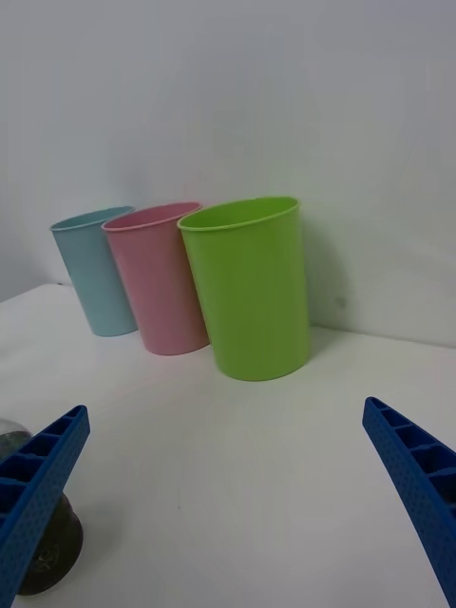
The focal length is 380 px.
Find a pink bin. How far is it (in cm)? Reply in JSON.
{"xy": [151, 256], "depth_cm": 56.1}
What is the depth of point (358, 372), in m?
0.504
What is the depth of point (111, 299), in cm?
71.4
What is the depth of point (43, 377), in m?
0.644
